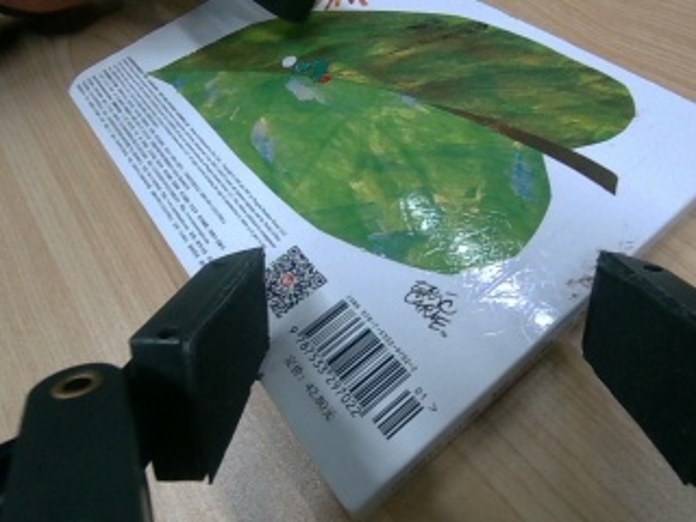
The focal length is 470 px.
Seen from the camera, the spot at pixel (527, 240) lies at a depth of 0.099 metres.
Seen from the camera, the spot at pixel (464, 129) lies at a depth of 0.125 metres.
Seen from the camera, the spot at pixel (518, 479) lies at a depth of 0.096 metres.
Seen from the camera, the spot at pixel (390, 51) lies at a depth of 0.162 metres.
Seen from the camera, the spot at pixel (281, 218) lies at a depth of 0.122 metres.
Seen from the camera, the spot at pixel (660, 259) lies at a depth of 0.103 metres.
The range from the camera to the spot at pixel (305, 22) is 0.180 metres.
